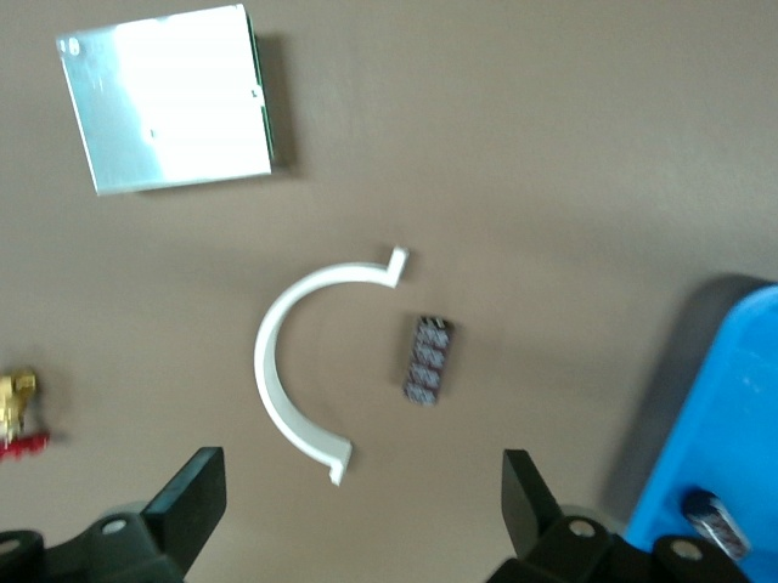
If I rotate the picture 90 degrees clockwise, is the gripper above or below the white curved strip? below
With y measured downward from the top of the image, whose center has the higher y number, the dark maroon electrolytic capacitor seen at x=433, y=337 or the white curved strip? the white curved strip
